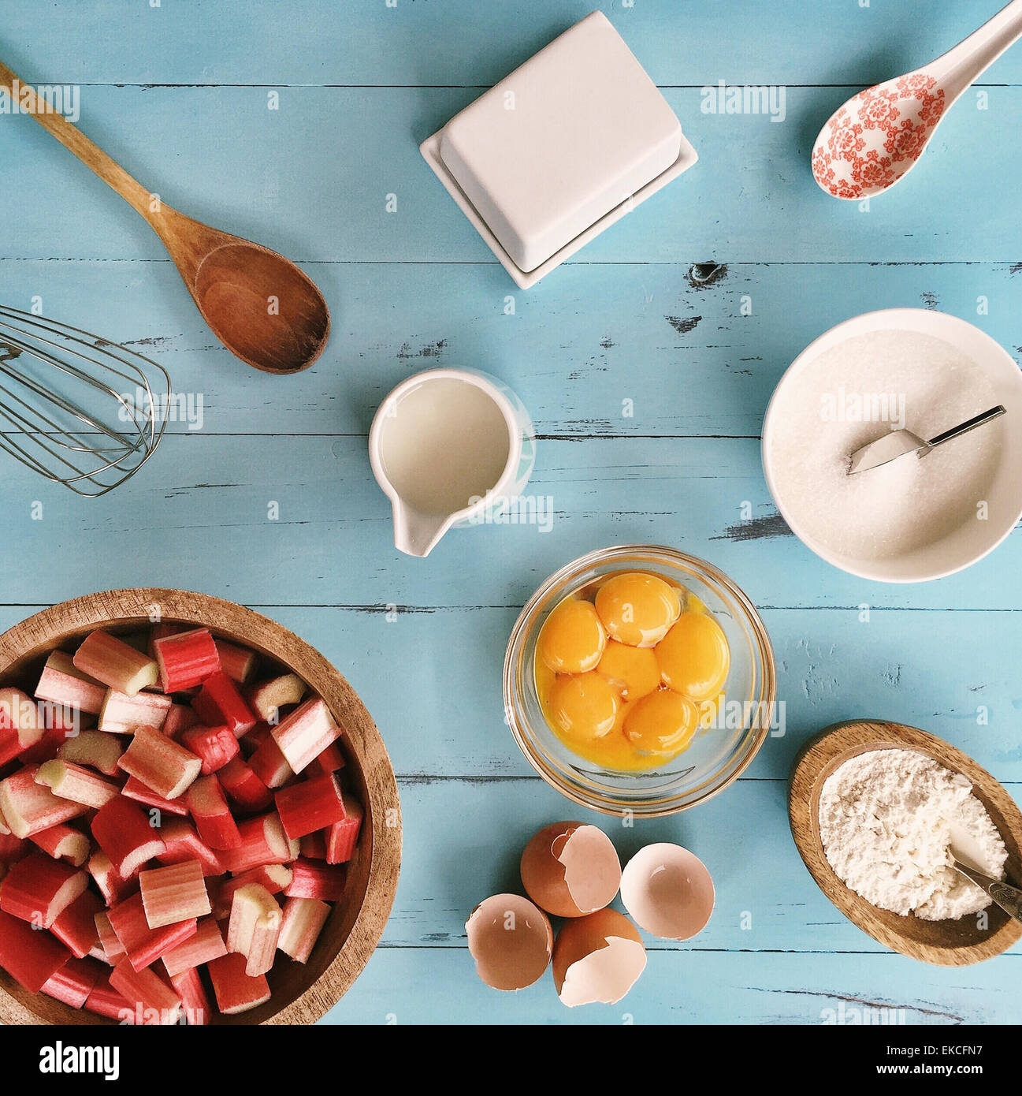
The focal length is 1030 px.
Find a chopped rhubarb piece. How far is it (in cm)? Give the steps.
Location: (254, 927)
Opposite edges: (252, 884), (256, 975)
Size in pixels = sqrt((256 - 252)^2 + (975 - 884)^2) = 91 px
Actual size ≈ 4.0 cm
Depth = focal length * actual size / size in pixels = 1030 * 4.0 / 91 = 45.3 cm
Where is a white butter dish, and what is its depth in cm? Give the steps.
Location: (559, 149)
Opposite edges: (473, 224), (646, 75)
Size in pixels = sqrt((646 - 473)^2 + (224 - 75)^2) = 228 px
Actual size ≈ 10.6 cm
Depth = focal length * actual size / size in pixels = 1030 * 10.6 / 228 = 47.9 cm
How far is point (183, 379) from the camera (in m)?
0.518
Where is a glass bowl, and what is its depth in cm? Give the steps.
Location: (707, 742)
Opposite edges: (515, 738), (771, 650)
Size in pixels = sqrt((771 - 515)^2 + (738 - 650)^2) = 271 px
Actual size ≈ 13.0 cm
Depth = focal length * actual size / size in pixels = 1030 * 13.0 / 271 = 49.4 cm
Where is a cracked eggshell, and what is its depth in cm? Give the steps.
Location: (510, 941)
Opposite edges: (497, 894), (521, 989)
Size in pixels = sqrt((521 - 497)^2 + (989 - 894)^2) = 98 px
Actual size ≈ 4.6 cm
Depth = focal length * actual size / size in pixels = 1030 * 4.6 / 98 = 48.3 cm
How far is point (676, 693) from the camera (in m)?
0.470
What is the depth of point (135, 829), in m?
0.447
